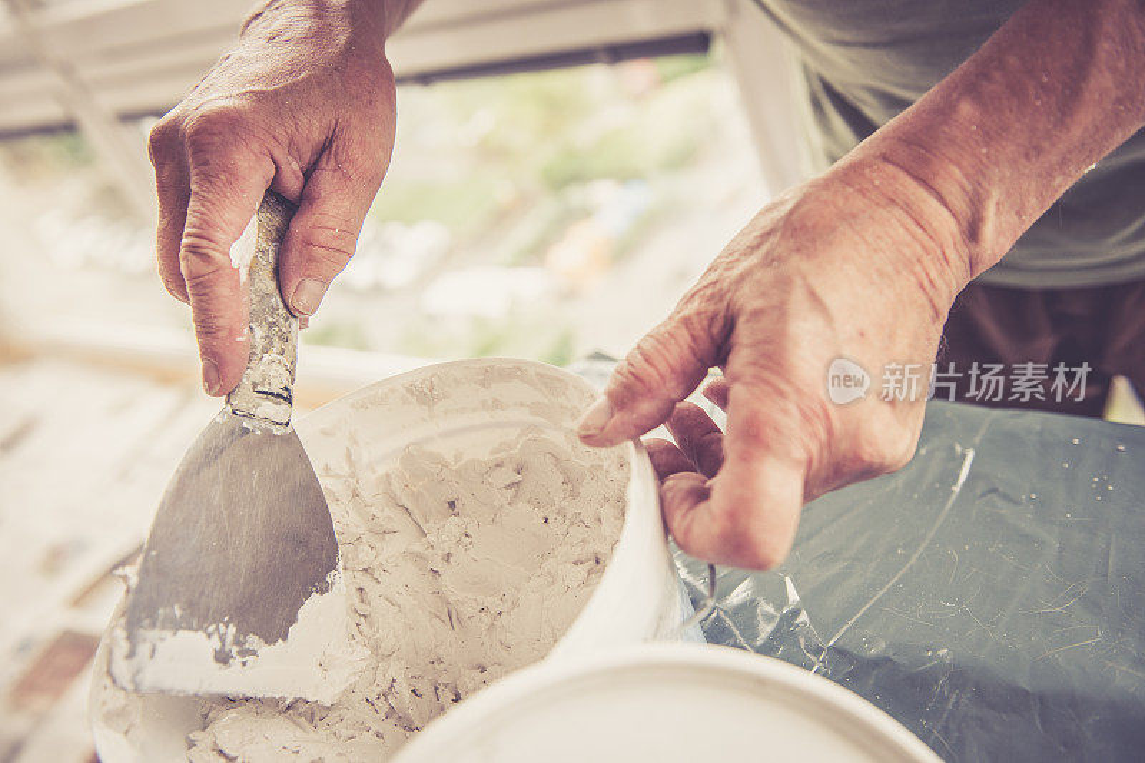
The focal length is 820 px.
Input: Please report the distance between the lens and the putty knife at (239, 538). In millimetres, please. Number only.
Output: 318
